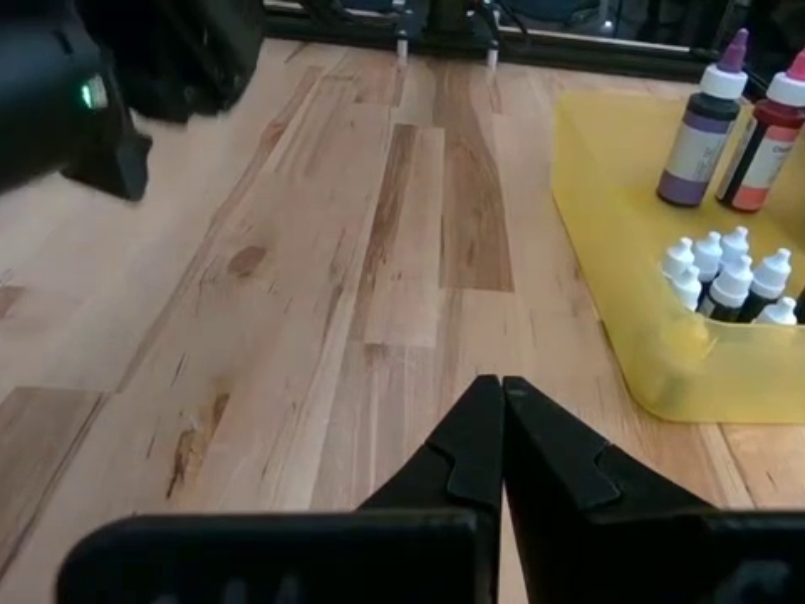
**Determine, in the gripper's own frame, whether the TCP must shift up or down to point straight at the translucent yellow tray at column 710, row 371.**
Down.

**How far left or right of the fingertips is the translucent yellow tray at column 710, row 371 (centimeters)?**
Right: 9.9 cm.

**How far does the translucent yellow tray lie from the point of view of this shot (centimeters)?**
About 22.6 cm.

